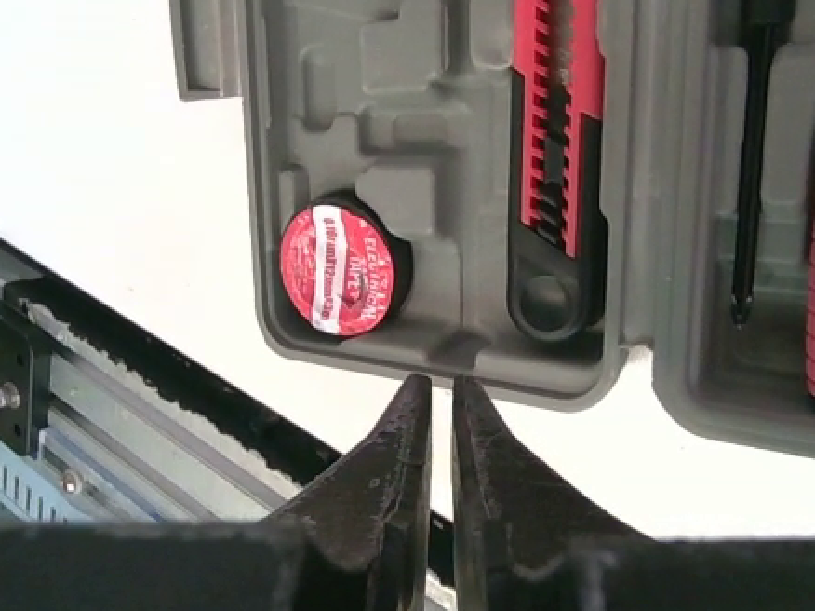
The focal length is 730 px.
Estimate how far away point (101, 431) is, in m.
0.343
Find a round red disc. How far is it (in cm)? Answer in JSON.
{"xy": [337, 259], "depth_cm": 22.5}
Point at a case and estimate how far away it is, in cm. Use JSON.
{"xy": [358, 17], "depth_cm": 21.5}
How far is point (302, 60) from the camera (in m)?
0.232
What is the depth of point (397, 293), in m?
0.222
